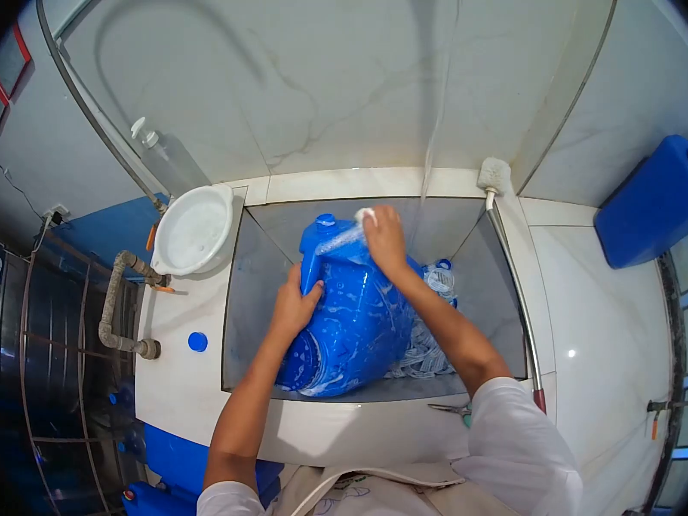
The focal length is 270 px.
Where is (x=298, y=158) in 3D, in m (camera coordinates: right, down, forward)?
(-0.106, -0.228, 0.576)

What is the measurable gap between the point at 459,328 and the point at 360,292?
0.602 ft

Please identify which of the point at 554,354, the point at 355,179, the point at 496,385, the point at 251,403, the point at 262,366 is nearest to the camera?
the point at 496,385

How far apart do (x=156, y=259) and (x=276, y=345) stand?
34.8 cm

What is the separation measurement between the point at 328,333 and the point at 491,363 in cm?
26.2

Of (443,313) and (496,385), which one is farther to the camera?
(443,313)

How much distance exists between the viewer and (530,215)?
0.51 m

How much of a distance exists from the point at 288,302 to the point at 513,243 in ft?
1.53

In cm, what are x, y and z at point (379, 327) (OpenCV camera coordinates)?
(6.6, 13.1, 48.7)

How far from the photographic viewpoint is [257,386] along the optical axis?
0.32 meters

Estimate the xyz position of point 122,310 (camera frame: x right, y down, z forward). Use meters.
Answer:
(-1.619, 0.377, 1.402)

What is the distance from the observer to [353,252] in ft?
1.43

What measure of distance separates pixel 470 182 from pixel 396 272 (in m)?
0.33

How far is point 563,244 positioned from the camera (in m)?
0.46

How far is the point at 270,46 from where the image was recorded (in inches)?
12.38

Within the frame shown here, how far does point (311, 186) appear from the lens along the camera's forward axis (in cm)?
59.1

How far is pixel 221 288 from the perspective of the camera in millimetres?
514

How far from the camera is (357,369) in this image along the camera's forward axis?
45.5 centimetres

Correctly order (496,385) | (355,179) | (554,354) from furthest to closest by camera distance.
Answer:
(355,179) → (554,354) → (496,385)

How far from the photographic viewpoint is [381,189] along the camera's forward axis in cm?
56.6

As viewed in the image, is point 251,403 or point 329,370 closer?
point 251,403

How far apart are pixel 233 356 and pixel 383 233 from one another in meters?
0.40
